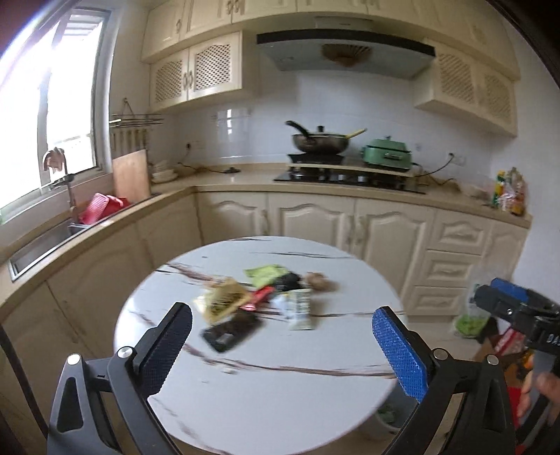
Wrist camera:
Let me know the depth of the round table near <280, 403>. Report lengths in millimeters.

197 millimeters.

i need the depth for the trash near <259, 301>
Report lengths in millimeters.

361 millimeters.

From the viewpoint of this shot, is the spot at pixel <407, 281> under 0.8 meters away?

No.

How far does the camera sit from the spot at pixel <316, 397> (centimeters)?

20.2 centimeters.

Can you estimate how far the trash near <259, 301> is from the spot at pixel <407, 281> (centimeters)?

108.5 centimeters.

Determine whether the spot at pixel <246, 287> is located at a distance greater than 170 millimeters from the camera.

Yes.

